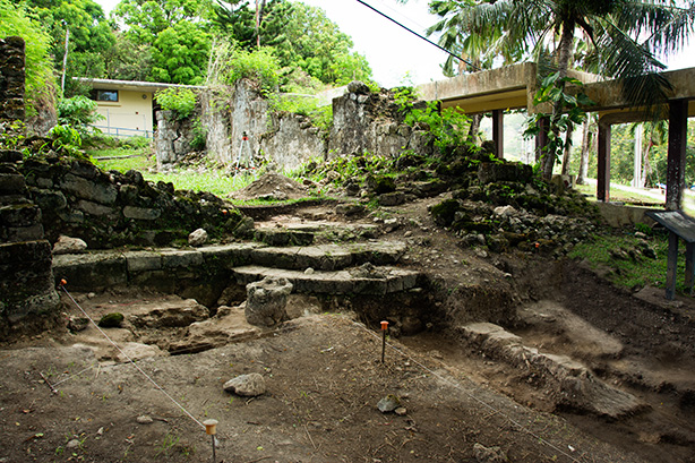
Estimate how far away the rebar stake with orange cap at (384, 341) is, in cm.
383.5
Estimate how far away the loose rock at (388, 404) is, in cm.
321.7
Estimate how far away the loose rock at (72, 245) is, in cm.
480.1
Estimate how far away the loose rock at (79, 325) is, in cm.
382.6
